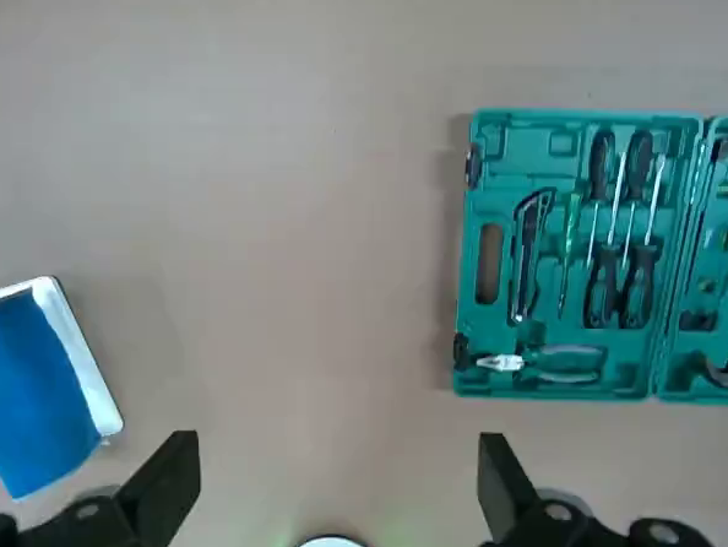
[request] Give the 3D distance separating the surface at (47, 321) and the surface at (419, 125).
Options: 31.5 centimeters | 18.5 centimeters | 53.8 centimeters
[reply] 53.8 centimeters
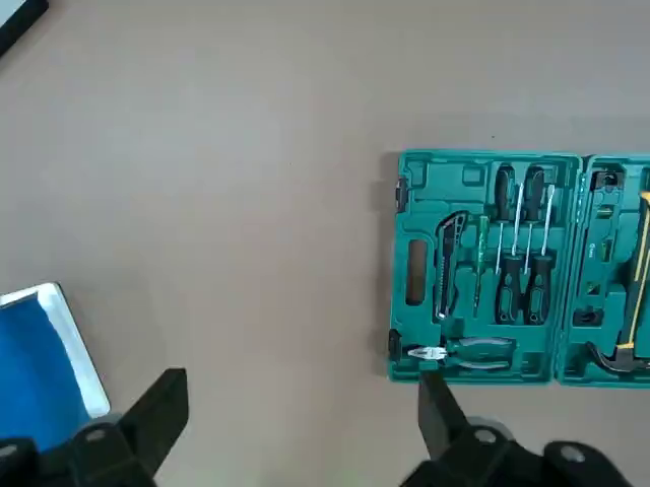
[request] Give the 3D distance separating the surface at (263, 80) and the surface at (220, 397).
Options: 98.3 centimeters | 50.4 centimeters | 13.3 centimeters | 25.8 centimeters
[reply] 50.4 centimeters
